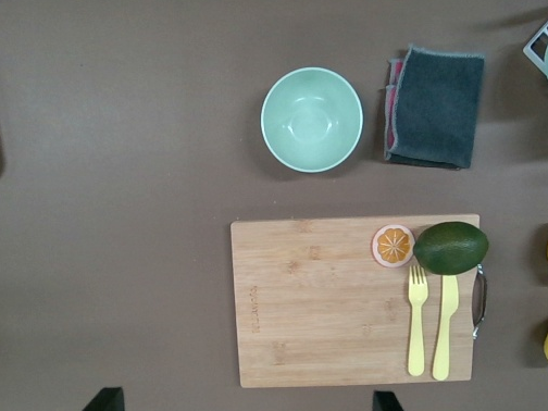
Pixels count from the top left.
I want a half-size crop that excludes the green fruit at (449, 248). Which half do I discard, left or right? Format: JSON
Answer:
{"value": "right"}
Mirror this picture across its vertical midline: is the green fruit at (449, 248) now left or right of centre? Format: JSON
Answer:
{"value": "left"}
